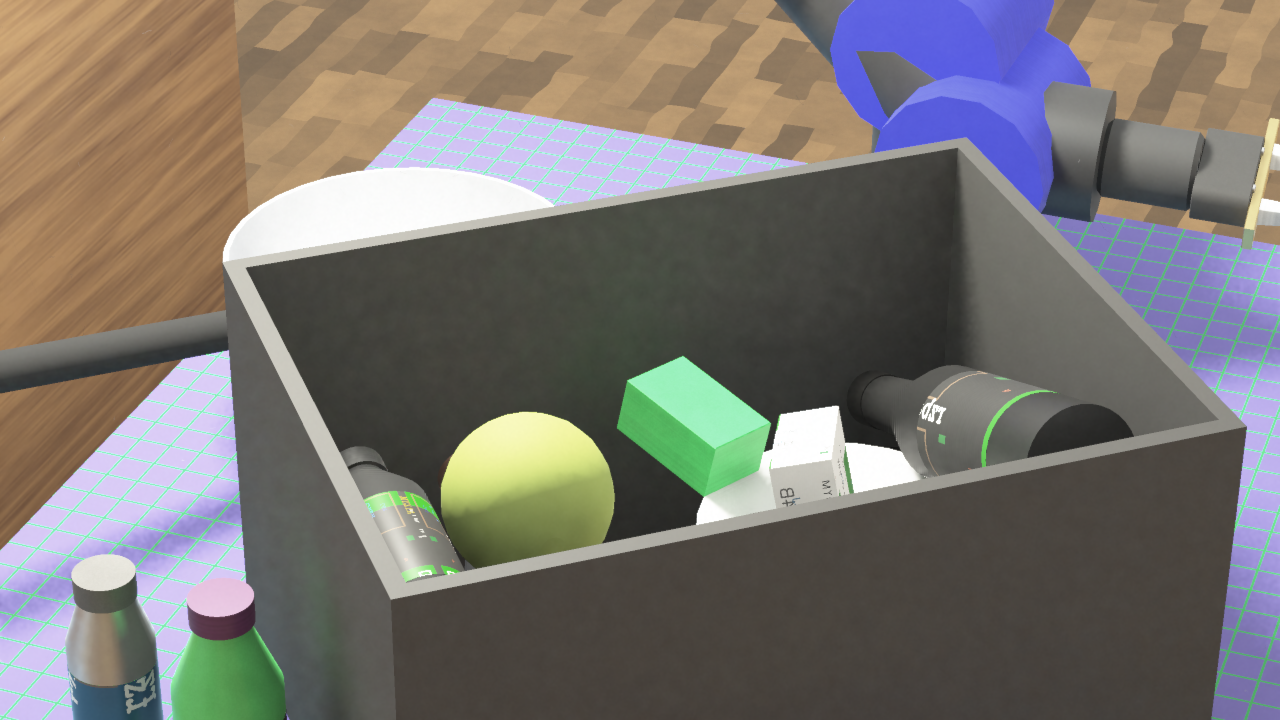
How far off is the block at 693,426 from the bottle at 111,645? approx. 1.0 ft
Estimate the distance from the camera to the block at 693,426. approx. 5.1 ft
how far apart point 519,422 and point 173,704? approx. 0.7 ft
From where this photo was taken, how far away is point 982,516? approx. 4.6 ft
